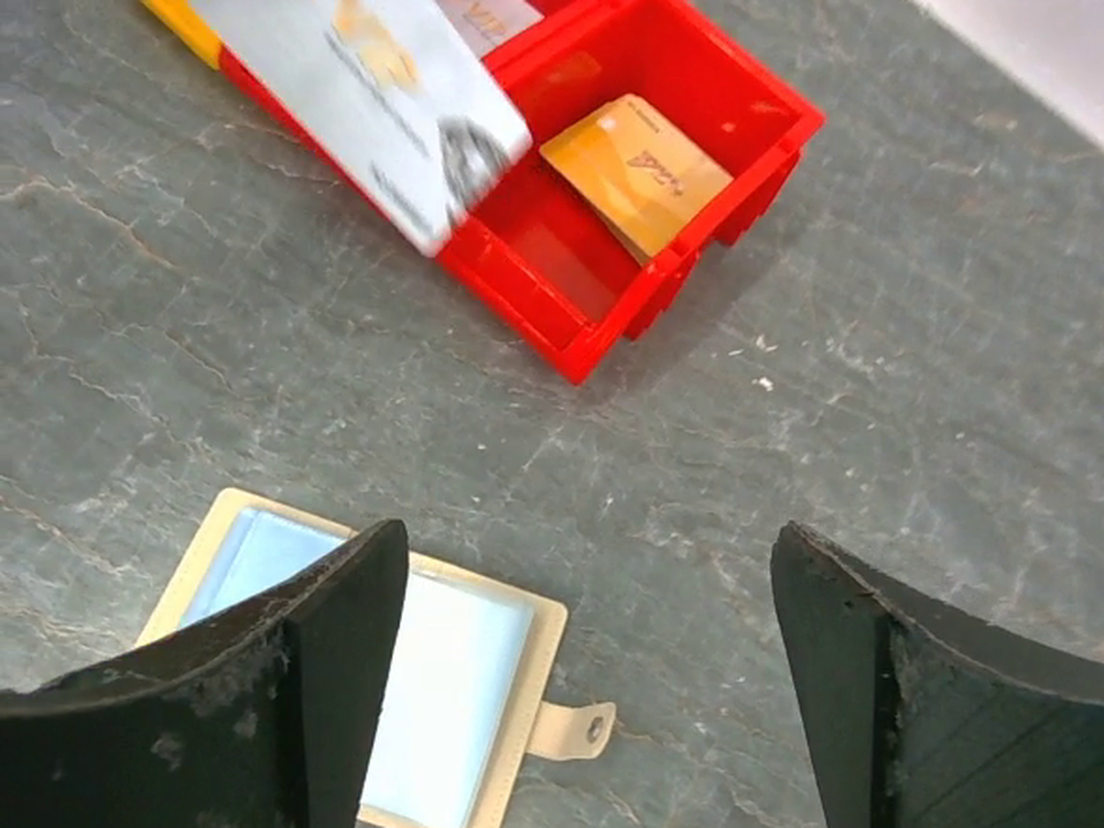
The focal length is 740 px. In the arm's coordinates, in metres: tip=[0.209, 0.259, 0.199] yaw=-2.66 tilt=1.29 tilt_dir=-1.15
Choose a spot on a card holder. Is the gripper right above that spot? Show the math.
Card holder: at (464, 714)
Where the gripper would land: (504, 656)
Offset right in the image ≈ -0.015 m
Offset up in the image ≈ -0.023 m
Image right, in the arm's axes = (cos(yaw), sin(yaw)) = (cos(-2.66), sin(-2.66)) = (-0.886, -0.463)
Image up, in the arm's axes = (-sin(yaw), cos(yaw)) = (0.463, -0.886)
Move = offset right × image right + offset up × image up = -0.015 × (-0.886, -0.463) + (-0.023) × (0.463, -0.886) = (0.003, 0.027) m
Goal = tip + move = (0.209, 0.259) + (0.003, 0.027) = (0.212, 0.286) m
Length of the move = √(0.003² + 0.027²) = 0.027 m
Lined up (within 0.02 m)? 0.027 ≥ 0.02, so no
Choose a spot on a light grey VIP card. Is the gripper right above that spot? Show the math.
Light grey VIP card: at (378, 76)
Where the gripper would land: (504, 656)
Offset right in the image ≈ -0.056 m
Offset up in the image ≈ 0.139 m
Image right, in the arm's axes = (cos(yaw), sin(yaw)) = (cos(-2.66), sin(-2.66)) = (-0.886, -0.463)
Image up, in the arm's axes = (-sin(yaw), cos(yaw)) = (0.463, -0.886)
Move = offset right × image right + offset up × image up = -0.056 × (-0.886, -0.463) + 0.139 × (0.463, -0.886) = (0.114, -0.097) m
Goal = tip + move = (0.209, 0.259) + (0.114, -0.097) = (0.323, 0.162) m
Length of the move = √(0.114² + (-0.097)²) = 0.150 m
Lined up (within 0.02 m)? 0.150 ≥ 0.02, so no
